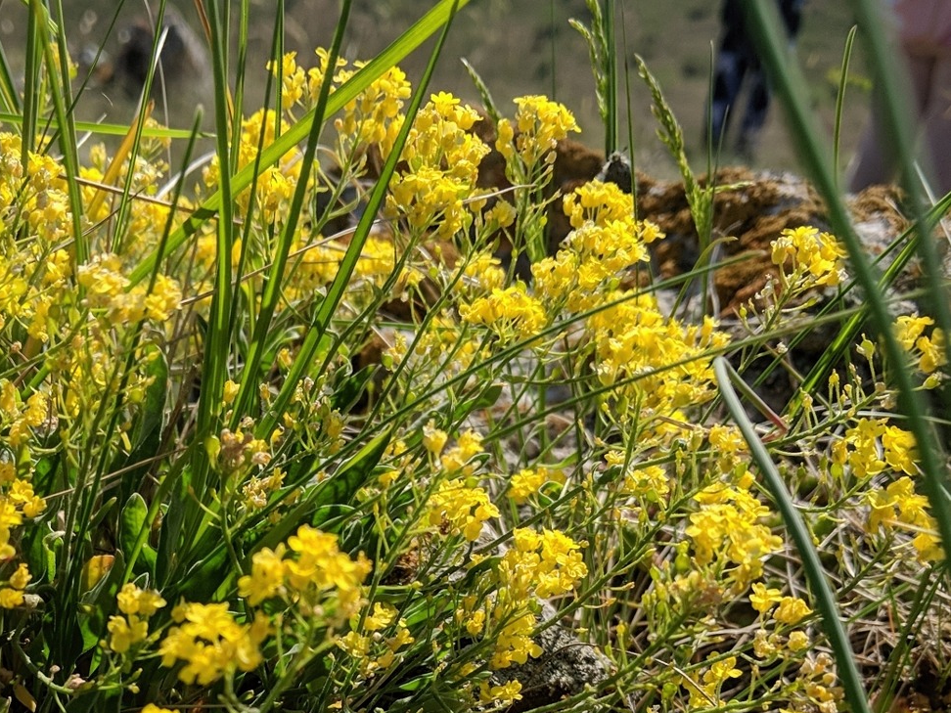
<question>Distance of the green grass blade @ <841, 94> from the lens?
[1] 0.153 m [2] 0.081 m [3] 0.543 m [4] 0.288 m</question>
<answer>3</answer>
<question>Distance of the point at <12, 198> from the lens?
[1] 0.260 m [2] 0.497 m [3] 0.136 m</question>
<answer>2</answer>
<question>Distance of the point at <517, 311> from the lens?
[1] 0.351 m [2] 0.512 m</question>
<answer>2</answer>
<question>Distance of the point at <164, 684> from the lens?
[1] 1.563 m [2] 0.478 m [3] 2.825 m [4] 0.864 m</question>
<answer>2</answer>
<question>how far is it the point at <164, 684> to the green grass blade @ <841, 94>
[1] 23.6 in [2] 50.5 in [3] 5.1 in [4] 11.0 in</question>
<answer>4</answer>
